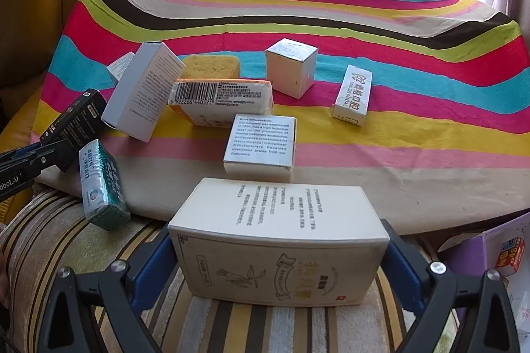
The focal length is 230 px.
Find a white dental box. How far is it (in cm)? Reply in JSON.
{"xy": [351, 96], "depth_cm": 19.9}
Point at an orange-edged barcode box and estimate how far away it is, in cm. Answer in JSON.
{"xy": [221, 104], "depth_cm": 14.6}
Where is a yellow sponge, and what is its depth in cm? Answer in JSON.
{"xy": [211, 67], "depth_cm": 20.1}
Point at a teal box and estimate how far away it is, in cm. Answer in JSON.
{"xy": [101, 184], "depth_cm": 12.2}
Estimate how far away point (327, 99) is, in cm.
21.9
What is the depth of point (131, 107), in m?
0.15
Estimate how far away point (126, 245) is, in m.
0.12
